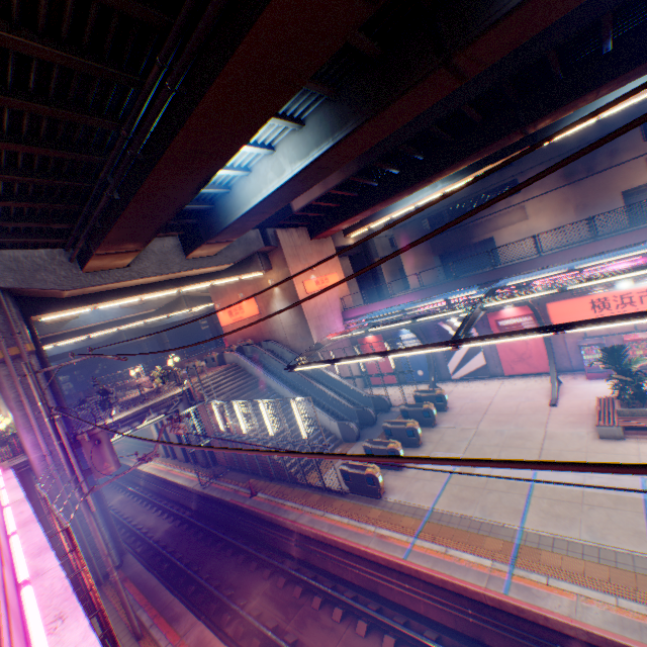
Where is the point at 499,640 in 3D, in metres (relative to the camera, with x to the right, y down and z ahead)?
(4.64, 8.33, 8.50)

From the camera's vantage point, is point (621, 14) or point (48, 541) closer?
point (48, 541)

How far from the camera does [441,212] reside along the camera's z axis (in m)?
41.8

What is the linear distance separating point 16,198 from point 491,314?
23754 millimetres

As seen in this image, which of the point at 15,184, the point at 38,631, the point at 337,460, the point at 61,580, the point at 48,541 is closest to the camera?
the point at 38,631

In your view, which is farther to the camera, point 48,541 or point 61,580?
point 48,541

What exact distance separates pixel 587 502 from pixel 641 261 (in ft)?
41.3

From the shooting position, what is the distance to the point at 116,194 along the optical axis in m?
11.0

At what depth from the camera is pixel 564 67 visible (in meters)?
15.0

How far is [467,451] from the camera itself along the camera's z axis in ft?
49.3

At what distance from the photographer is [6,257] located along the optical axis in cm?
1397

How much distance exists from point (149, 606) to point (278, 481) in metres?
7.35

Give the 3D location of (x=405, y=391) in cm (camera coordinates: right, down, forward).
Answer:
(635, 526, 2492)

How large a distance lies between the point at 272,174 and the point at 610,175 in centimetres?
3448

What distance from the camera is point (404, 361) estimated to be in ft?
84.5

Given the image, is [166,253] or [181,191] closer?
[181,191]

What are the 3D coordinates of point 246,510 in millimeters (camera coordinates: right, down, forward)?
(-4027, 9711, 16844)

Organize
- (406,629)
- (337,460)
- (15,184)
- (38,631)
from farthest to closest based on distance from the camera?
(337,460)
(15,184)
(406,629)
(38,631)

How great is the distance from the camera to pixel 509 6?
7.60m

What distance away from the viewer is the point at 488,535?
10391 mm

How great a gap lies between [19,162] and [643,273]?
17.7m

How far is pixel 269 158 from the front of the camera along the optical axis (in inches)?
531

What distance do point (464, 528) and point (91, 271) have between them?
19.8 meters
